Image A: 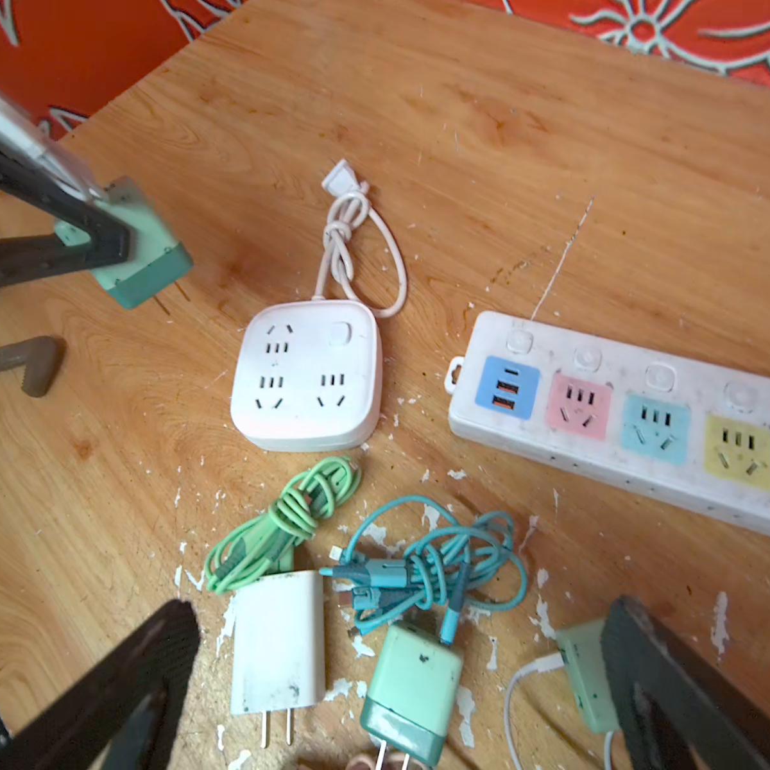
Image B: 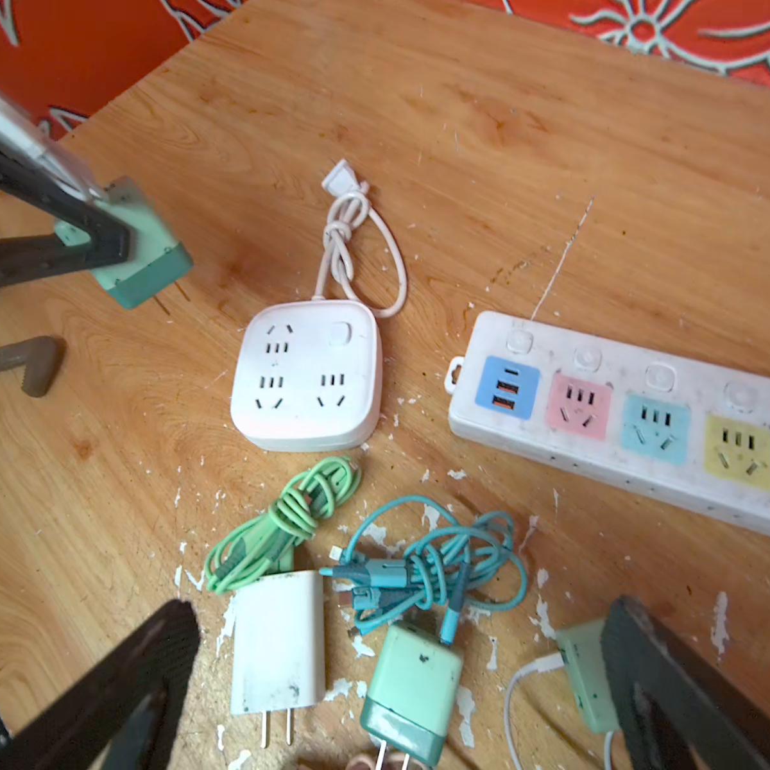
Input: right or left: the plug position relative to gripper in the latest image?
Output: left
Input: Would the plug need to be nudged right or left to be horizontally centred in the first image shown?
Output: right
